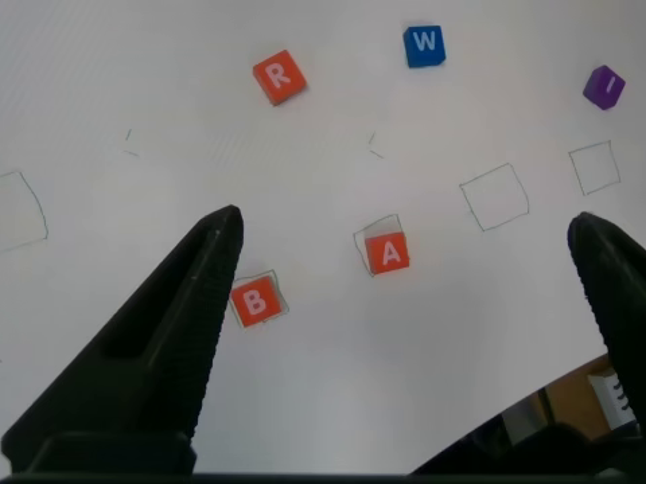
In image coordinates where x increases rightward, what sign, negative or positive, does the horizontal displacement from the block @ (279, 75) to the cube @ (606, 85) have?
A. negative
B. positive
=> B.
To widen the gap between the block @ (279, 75) and the cube @ (606, 85) by moving only the cube @ (606, 85), should it be shoved left or right in the image?
A. right
B. left
=> A.
